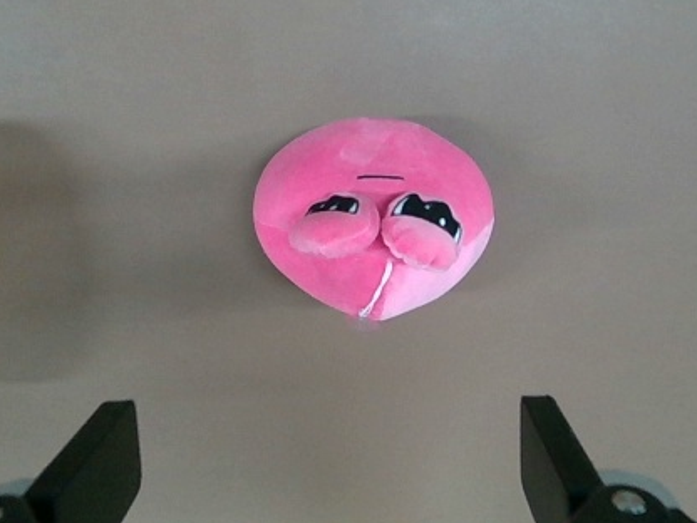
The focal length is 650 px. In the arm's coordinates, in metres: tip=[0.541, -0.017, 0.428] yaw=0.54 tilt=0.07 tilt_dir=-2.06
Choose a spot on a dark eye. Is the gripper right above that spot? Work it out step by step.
Dark eye: at (411, 205)
Spot straight below the gripper: (378, 192)
Offset right in the picture ~ 0.023 m
Offset up in the picture ~ -0.003 m
Picture right, in the arm's axes = (cos(yaw), sin(yaw)) = (cos(0.54), sin(0.54)) = (0.858, 0.514)
Picture up, in the arm's axes = (-sin(yaw), cos(yaw)) = (-0.514, 0.858)
Move = offset right * picture right + offset up * picture up = 0.023 * (0.858, 0.514) + (-0.003) * (-0.514, 0.858) = (0.021, 0.009) m
Goal = tip + move = (0.541, -0.017) + (0.021, 0.009) = (0.562, -0.008) m
Length of the move = sqrt(0.021**2 + 0.009**2) = 0.023 m
Lined up (within 0.02 m)? 0.023 >= 0.02, so no
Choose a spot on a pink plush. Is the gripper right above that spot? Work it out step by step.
Pink plush: at (374, 213)
Spot straight below the gripper: (378, 192)
Offset right in the picture ~ -0.002 m
Offset up in the picture ~ -0.007 m
Picture right, in the arm's axes = (cos(yaw), sin(yaw)) = (cos(0.54), sin(0.54)) = (0.858, 0.514)
Picture up, in the arm's axes = (-sin(yaw), cos(yaw)) = (-0.514, 0.858)
Move = offset right * picture right + offset up * picture up = -0.002 * (0.858, 0.514) + (-0.007) * (-0.514, 0.858) = (0.002, -0.007) m
Goal = tip + move = (0.541, -0.017) + (0.002, -0.007) = (0.543, -0.024) m
Length of the move = sqrt(0.002**2 + (-0.007)**2) = 0.007 m
Lined up (within 0.02 m)? 0.007 < 0.02, so yes
